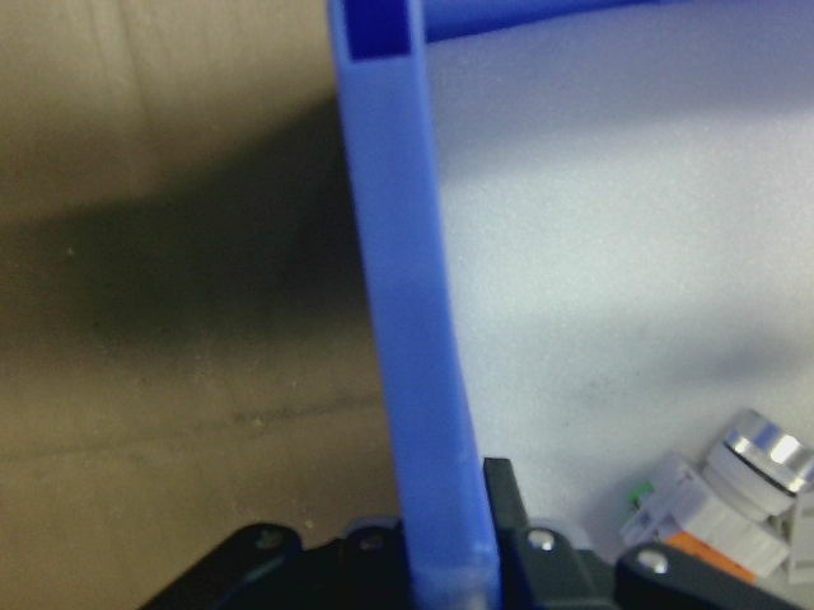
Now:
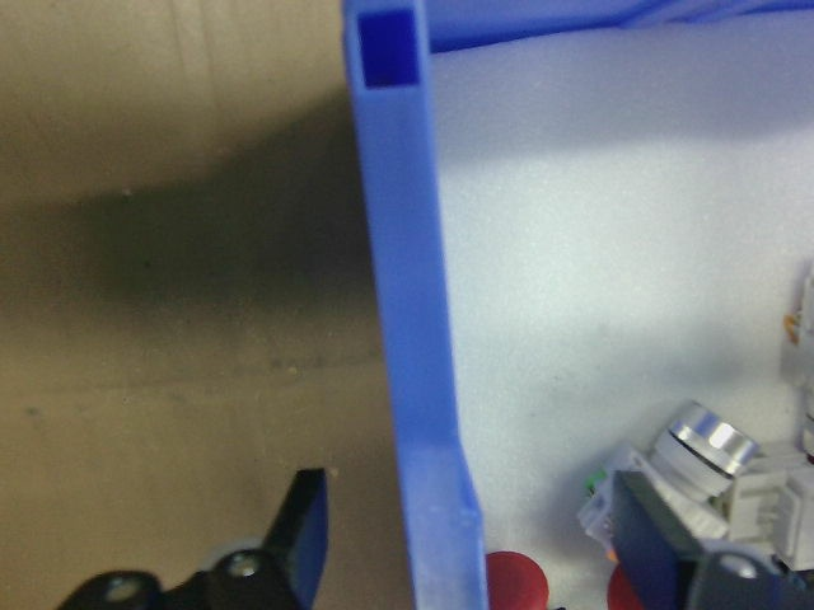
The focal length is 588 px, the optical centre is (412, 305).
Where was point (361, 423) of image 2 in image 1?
[335, 473]
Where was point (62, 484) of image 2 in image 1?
[27, 552]
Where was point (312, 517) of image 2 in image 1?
on the gripper
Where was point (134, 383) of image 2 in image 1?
[92, 445]
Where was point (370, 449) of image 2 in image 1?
[346, 499]
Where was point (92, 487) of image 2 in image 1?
[57, 553]
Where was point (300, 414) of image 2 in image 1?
[270, 468]
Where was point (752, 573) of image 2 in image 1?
on the gripper
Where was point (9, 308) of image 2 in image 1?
out of view
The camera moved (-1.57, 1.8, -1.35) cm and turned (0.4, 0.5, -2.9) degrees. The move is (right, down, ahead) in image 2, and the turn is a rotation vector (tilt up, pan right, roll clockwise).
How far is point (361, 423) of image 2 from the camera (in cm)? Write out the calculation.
Match in image 1: (335, 473)
Lens distortion: small
Without the rotation = (335, 473) rotated by (-0.4, -0.5, 2.9) degrees = (321, 473)
Parallax in y = 473 − 423 = 50 px
Pixels from centre = 473 − 305 = 168 px
Depth = (focal length × move down − pixels from centre × move ahead) / parallax = (588 × 1.8 − 168 × (-1.35)) / 50 = (1058.4 − (-226.8)) / 50 = 1285.2 / 50 = 25.7 cm
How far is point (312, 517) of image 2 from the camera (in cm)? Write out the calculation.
Match in image 1: it moves with the camera, so can't triangulate
Estimated depth ≈ 13.8 cm
